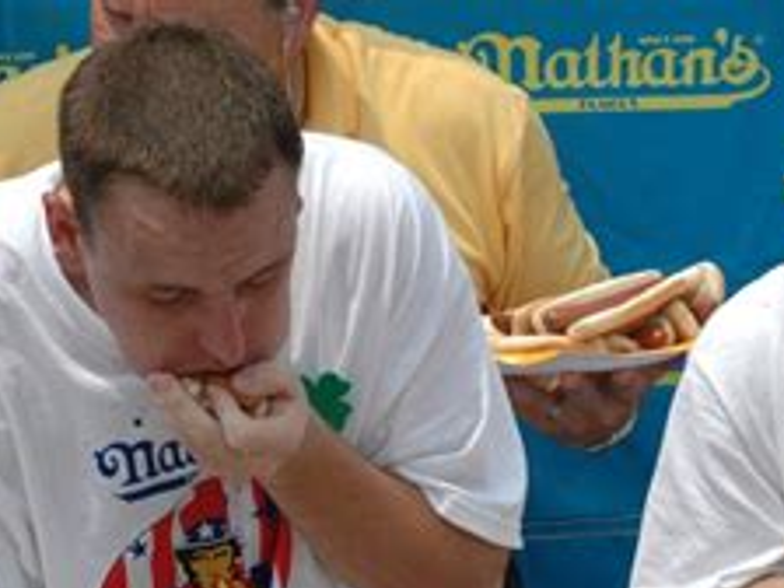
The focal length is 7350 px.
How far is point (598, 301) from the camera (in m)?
8.836
